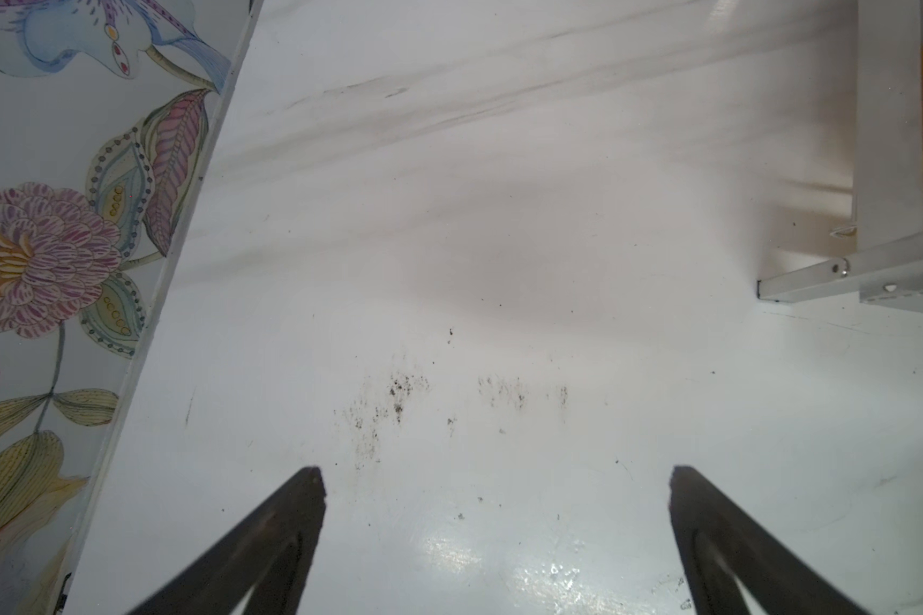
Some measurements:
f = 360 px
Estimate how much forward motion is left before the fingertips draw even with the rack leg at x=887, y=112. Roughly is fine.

approximately 11 cm

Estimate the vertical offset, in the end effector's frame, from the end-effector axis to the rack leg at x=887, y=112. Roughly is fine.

up: 8 cm

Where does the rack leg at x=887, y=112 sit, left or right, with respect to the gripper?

right

